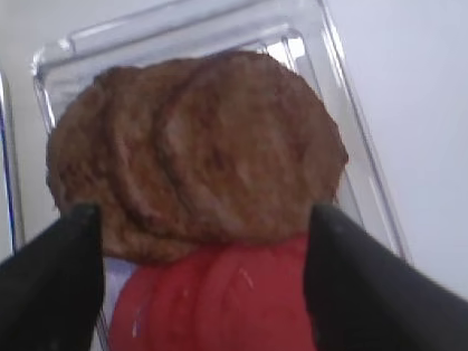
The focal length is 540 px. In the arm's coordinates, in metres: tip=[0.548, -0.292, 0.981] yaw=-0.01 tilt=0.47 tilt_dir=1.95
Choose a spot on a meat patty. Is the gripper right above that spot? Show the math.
Meat patty: at (249, 143)
Where the gripper would land: (250, 208)
Error right in the image: about -0.001 m
Error up in the image: about 0.027 m
Image right, in the arm's axes = (cos(yaw), sin(yaw)) = (cos(-0.01), sin(-0.01)) = (1.000, -0.010)
Image up, in the arm's axes = (-sin(yaw), cos(yaw)) = (0.010, 1.000)
Move = error right * image right + error up * image up = -0.001 * (1.000, -0.010) + 0.027 * (0.010, 1.000) = (-0.001, 0.027) m
Target = tip + move = (0.548, -0.292) + (-0.001, 0.027) = (0.547, -0.265) m
Distance to move = sqrt((-0.001)^2 + 0.027^2) = 0.027 m
Lined up (within 0.02 m)? 0.027 >= 0.02, so no
